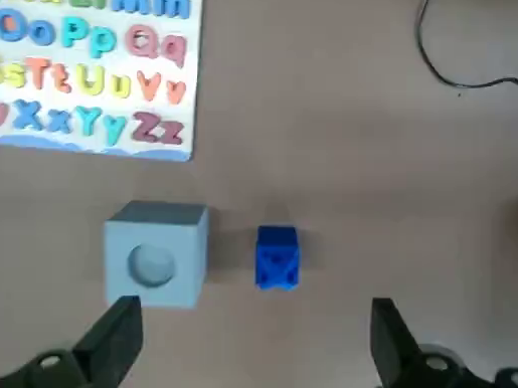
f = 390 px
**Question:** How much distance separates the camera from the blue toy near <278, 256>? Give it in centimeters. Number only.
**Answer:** 40.3

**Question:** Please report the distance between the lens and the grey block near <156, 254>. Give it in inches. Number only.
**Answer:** 15.7

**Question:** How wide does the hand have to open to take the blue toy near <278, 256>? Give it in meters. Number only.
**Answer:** 0.047

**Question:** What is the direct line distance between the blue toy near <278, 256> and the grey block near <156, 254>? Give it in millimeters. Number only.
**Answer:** 125

